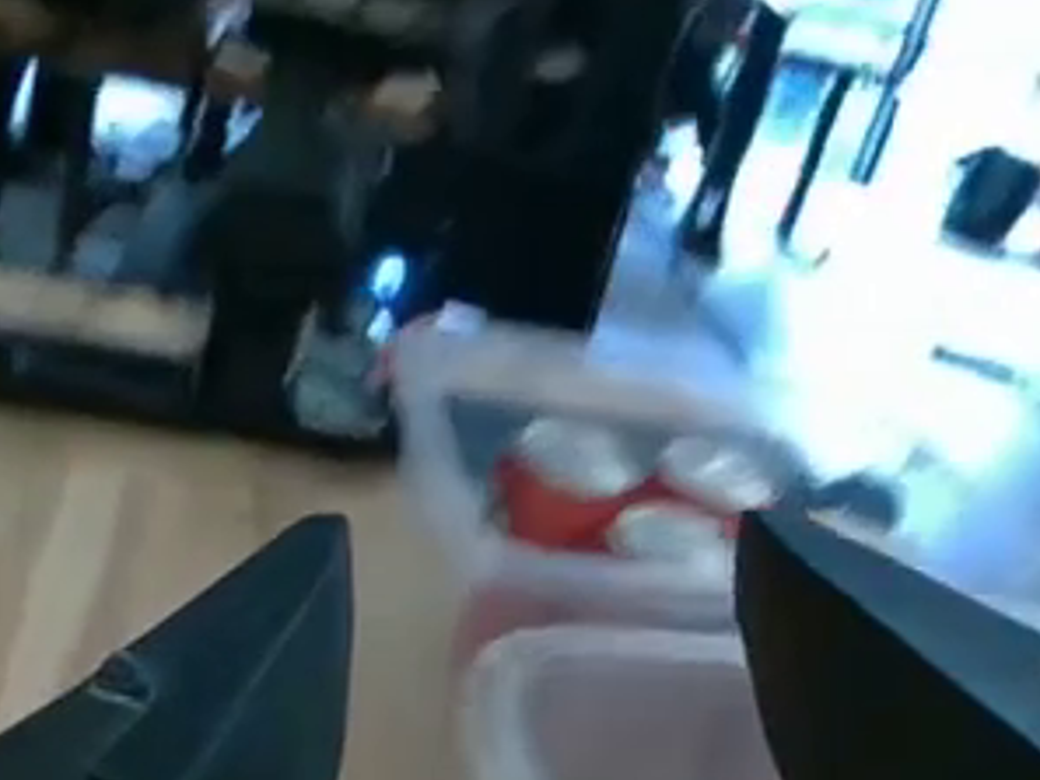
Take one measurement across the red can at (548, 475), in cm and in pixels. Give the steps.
True span ≈ 5.1 cm
Endpoints: (508, 449), (611, 516)
Span in the image = √((611 - 508)² + (516 - 449)²) = 123 px
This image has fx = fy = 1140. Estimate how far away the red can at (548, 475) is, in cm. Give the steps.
Depth = focal length × true span / span in the image = 1140 × 5.1 / 123 = 47.3 cm
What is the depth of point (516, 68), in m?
0.373
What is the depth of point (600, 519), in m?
0.457
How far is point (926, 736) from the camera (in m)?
0.073
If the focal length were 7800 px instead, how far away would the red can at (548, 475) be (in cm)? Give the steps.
Depth = focal length × true span / span in the image = 7800 × 5.1 / 123 = 323.4 cm
